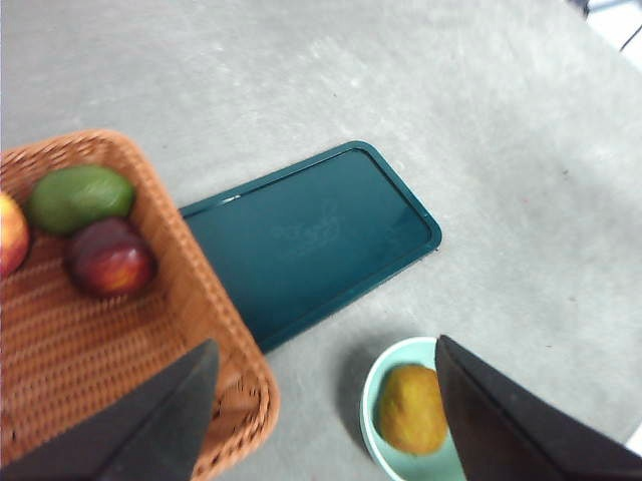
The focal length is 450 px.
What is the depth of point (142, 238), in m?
0.36
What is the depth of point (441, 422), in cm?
36.6
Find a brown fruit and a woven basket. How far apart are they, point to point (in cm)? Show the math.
Brown fruit: at (110, 261), depth ≈ 33.7 cm
Woven basket: at (76, 351), depth ≈ 35.1 cm
Gap in the image plane ≈ 7.7 cm
Depth gap = 35.1 − 33.7 = 1.4 cm
Distance = √(gap in the image plane² + depth gap²) = √(7.7² + 1.4²) = 7.8 cm
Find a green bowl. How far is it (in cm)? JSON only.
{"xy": [439, 466], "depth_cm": 37.7}
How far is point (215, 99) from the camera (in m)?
0.53
